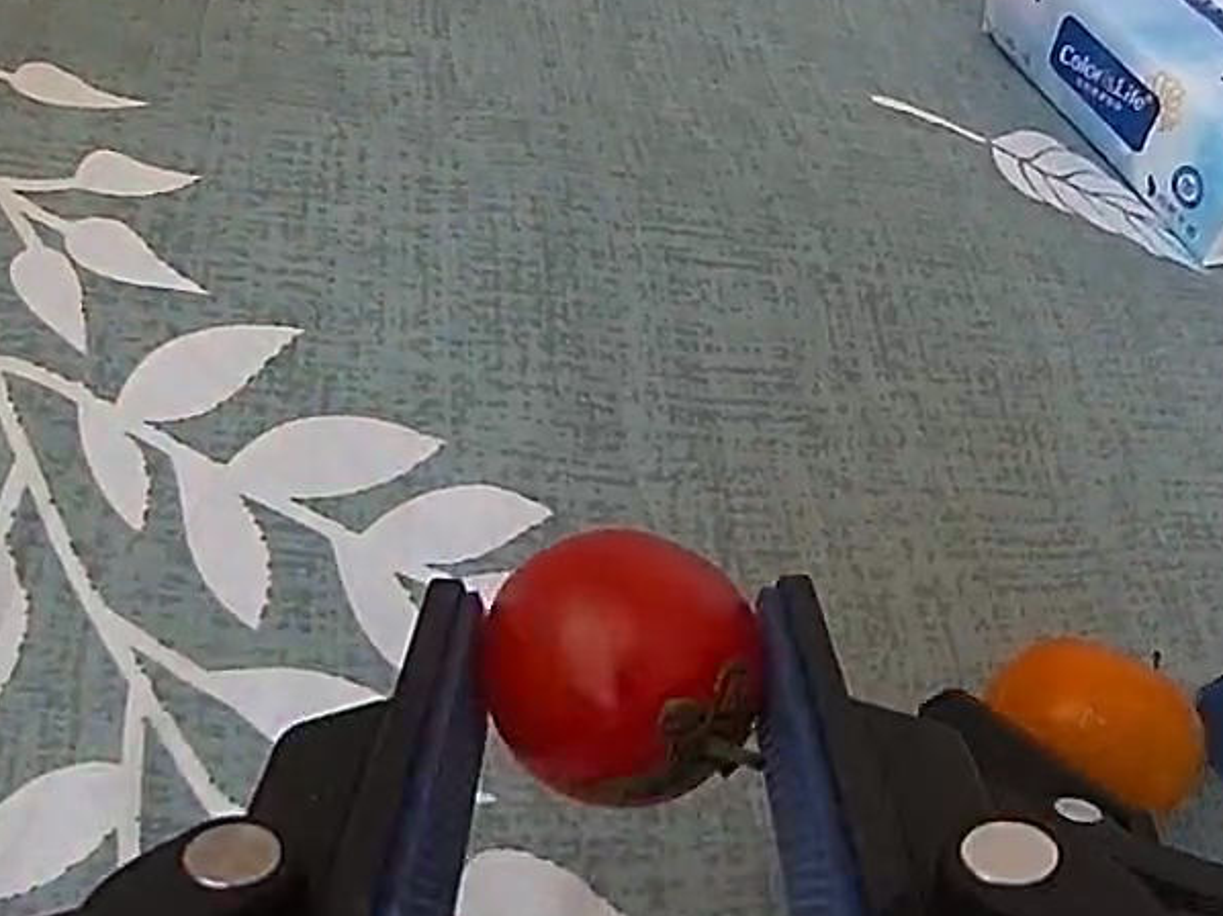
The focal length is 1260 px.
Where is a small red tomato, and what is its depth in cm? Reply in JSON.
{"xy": [626, 665], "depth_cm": 10.8}
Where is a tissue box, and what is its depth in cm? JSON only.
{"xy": [1148, 66], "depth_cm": 35.5}
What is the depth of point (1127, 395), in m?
0.30
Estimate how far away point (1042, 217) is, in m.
0.34
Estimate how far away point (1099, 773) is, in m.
0.19
